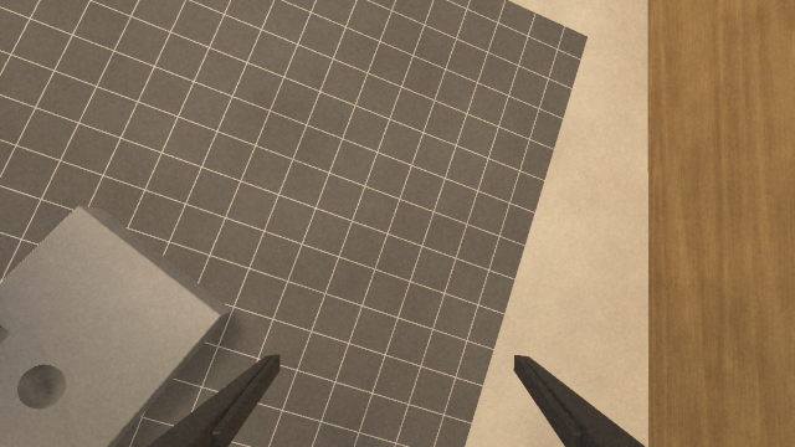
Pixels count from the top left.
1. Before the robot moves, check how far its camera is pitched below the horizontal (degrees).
81
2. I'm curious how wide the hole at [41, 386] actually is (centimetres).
1.8
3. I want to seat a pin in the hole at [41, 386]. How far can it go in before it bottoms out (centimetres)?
1.1
